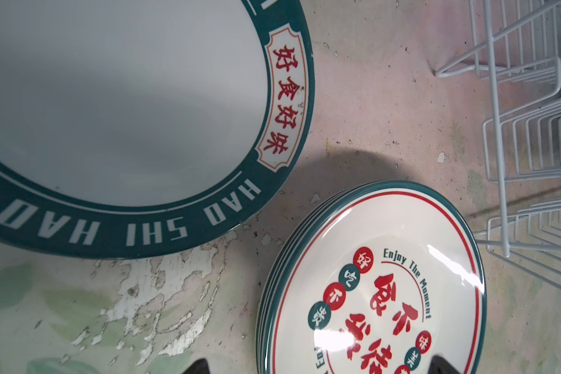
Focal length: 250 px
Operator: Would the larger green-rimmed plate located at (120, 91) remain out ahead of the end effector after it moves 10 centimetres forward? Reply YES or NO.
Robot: NO
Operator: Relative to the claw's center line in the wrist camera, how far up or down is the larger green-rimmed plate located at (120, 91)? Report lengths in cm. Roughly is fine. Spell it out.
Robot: eight centimetres up
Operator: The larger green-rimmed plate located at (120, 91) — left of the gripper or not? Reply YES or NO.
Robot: YES
